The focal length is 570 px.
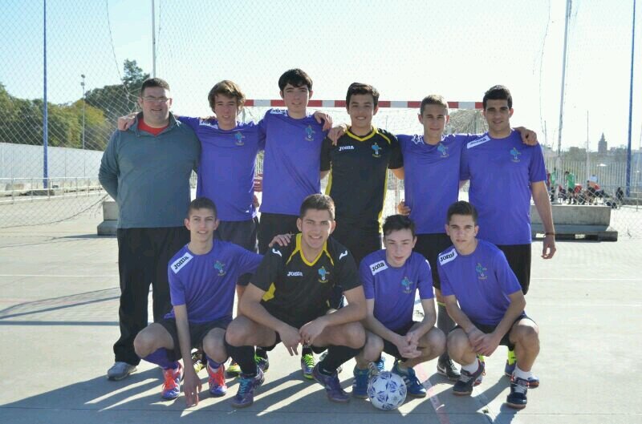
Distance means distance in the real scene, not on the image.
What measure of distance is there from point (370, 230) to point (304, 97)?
1.15 metres

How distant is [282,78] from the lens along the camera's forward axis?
4.41 metres

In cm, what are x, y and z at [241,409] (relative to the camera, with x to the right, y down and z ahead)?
(-49, 121, 351)

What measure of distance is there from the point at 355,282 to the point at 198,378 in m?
1.14

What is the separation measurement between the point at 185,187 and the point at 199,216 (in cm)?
59

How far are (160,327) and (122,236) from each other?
869 mm

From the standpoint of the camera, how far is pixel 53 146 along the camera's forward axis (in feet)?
101

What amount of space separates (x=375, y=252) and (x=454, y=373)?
104cm

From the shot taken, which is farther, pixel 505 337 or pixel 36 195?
pixel 36 195

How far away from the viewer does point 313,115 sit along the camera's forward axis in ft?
15.0

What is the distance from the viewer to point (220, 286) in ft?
13.1

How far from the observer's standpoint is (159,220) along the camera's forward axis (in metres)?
4.26

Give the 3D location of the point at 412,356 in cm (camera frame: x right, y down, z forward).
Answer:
(57, 91, 361)

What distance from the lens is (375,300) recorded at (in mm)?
3906

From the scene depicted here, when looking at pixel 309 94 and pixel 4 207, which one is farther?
pixel 4 207

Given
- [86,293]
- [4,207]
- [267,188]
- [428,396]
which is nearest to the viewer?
[428,396]

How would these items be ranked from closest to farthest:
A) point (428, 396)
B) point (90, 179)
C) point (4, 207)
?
point (428, 396)
point (4, 207)
point (90, 179)

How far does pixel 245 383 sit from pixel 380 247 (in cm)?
147

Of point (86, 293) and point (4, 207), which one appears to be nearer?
point (86, 293)

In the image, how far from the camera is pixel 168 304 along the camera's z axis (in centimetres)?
436

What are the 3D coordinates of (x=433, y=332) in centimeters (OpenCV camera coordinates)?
(74, 79, 375)

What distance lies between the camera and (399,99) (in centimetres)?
948

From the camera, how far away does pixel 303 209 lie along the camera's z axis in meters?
3.75
